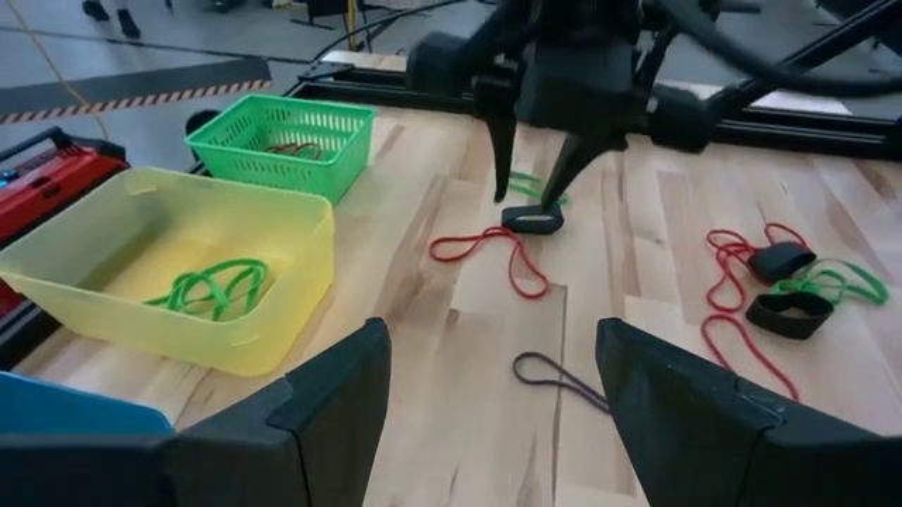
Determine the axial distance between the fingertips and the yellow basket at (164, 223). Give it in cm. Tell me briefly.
The yellow basket at (164, 223) is 27.8 cm ahead.

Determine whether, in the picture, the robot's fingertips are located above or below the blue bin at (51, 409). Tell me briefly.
In the picture, the robot's fingertips are above the blue bin at (51, 409).

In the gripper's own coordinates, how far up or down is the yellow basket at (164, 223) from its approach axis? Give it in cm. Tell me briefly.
The gripper should go 4.9 cm down.

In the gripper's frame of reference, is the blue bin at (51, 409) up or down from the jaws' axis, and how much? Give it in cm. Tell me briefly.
Looks like 9.8 cm down.

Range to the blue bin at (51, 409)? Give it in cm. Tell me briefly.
Roughly 23.4 cm.

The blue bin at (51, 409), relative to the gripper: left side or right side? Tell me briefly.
Going by the photo, left.

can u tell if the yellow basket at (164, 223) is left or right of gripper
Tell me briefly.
Looks like left.

